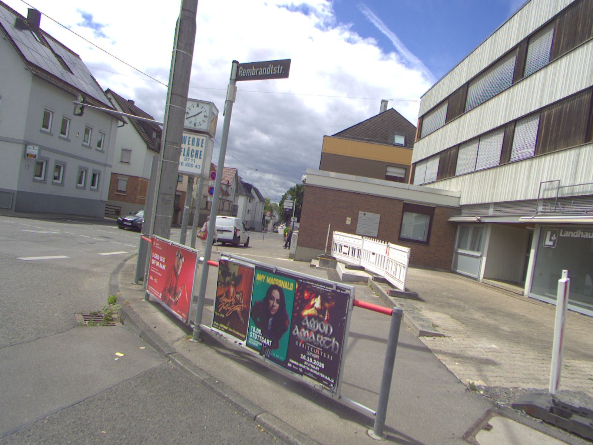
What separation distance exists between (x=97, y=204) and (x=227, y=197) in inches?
1552

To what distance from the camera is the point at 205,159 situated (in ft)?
40.7

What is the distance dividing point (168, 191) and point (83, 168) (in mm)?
25835

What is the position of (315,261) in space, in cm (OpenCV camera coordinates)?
(88, 170, 1659)

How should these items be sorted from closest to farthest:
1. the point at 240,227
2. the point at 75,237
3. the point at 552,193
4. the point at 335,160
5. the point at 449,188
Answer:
1. the point at 552,193
2. the point at 75,237
3. the point at 449,188
4. the point at 240,227
5. the point at 335,160

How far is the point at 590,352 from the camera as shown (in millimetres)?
5674

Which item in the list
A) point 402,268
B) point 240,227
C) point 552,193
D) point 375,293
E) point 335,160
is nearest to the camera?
point 402,268

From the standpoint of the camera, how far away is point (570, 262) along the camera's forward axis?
37.4ft

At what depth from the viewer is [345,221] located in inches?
676

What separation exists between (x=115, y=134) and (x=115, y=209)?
351 inches

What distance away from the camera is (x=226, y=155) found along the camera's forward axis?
4.52 m

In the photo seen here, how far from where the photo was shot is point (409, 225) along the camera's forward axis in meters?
17.3

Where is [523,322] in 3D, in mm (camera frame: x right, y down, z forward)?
(4684, 1986, 7334)

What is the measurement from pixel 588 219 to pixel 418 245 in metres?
8.28

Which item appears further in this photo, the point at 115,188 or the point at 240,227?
the point at 115,188

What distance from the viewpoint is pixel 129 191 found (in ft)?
124

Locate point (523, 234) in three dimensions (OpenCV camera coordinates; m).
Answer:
(9.01, 0.46, 14.18)

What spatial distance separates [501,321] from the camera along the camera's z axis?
7186 millimetres

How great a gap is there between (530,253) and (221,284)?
12466 mm

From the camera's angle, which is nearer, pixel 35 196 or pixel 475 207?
pixel 475 207

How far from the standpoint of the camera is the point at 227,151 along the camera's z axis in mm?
4536

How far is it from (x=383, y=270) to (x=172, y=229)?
622 centimetres
